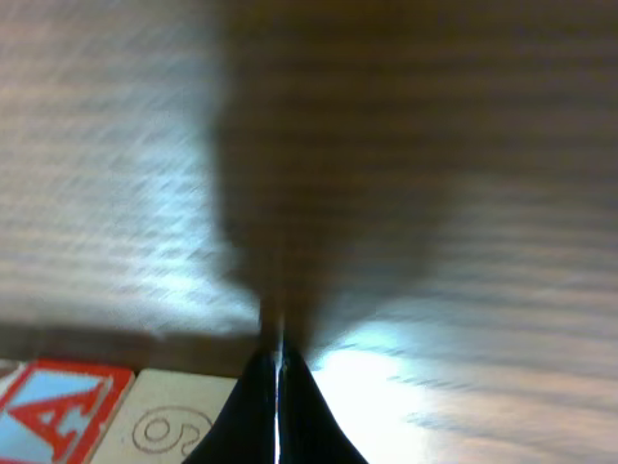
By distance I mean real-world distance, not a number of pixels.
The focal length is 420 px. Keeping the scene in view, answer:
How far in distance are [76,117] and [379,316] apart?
0.229 feet

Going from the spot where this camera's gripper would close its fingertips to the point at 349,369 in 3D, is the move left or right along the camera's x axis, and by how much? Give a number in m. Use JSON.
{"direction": "right", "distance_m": 0.018}

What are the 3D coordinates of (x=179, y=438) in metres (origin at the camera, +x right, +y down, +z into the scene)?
(-0.027, 0.044, 0.086)

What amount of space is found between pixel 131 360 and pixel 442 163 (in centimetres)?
8.5

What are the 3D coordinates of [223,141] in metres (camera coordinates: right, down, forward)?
(-0.015, -0.016, 0.072)

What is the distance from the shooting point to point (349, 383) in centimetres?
9.8

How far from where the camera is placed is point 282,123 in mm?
70

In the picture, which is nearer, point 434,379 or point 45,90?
point 45,90

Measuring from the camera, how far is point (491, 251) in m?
0.079

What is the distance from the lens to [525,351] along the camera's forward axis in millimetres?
89

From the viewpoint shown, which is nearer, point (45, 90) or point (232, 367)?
point (45, 90)

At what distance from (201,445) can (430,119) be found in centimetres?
5.9

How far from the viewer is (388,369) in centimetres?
9.5

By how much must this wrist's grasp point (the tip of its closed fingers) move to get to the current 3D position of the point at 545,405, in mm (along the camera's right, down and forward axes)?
(61, 4, 2)

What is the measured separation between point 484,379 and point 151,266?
2.99 inches

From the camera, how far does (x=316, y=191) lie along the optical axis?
0.247ft

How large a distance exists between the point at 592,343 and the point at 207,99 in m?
0.087

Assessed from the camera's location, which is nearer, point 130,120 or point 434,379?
point 130,120

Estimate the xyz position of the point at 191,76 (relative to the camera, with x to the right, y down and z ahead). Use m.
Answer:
(-0.019, -0.025, 0.067)

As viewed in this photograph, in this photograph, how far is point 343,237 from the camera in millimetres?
80

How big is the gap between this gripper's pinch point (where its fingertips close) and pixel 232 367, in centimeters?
1.1

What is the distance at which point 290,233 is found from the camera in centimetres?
8.0

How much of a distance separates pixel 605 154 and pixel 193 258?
7.3 centimetres

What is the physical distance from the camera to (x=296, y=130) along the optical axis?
70mm
